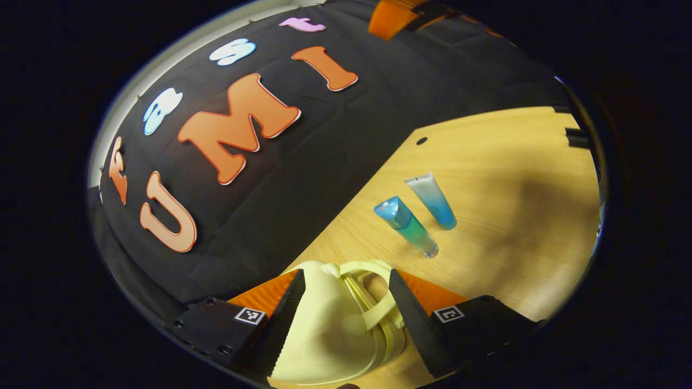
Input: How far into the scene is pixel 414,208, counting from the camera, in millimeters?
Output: Roughly 419 millimeters.
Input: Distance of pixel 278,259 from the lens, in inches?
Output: Close to 26.2 inches.
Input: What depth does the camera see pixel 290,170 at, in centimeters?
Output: 62.5 centimeters from the camera.
